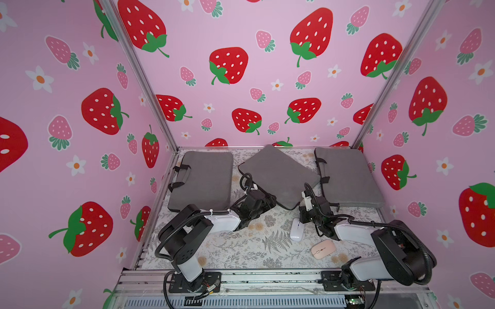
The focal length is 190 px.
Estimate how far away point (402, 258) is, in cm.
43.9
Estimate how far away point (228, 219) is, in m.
0.60
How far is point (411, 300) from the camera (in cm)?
71.6
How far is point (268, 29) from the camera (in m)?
0.78
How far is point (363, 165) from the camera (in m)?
1.11
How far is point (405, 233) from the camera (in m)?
0.47
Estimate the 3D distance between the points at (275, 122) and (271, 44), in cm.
41.7
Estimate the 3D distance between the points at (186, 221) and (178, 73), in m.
0.77
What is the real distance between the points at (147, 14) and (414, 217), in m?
1.35
